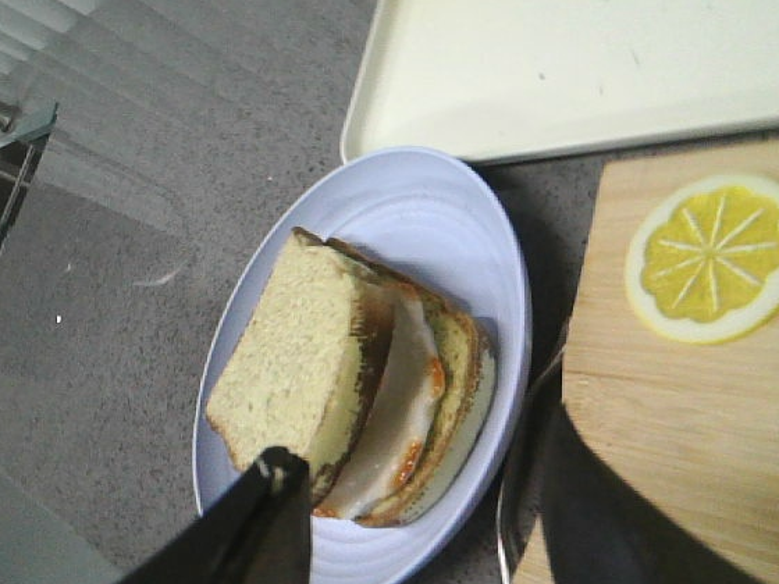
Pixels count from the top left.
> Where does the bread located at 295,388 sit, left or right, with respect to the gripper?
Looks like left.
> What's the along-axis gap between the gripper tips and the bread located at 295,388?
16 cm in the pointing direction.
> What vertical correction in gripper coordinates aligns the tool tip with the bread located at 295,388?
For the arm to point straight at the bread located at 295,388, its up/down shift in the end effector's frame is 6 cm down.
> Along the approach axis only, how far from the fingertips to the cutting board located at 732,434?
9 cm along the approach axis.
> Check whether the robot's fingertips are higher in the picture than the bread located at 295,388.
No.
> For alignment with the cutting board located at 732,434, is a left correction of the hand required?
no
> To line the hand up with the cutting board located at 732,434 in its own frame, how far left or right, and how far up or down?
It's 10 cm to the right and 4 cm down in the gripper's frame.
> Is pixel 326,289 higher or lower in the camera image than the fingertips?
In the camera image, pixel 326,289 appears higher than the fingertips.
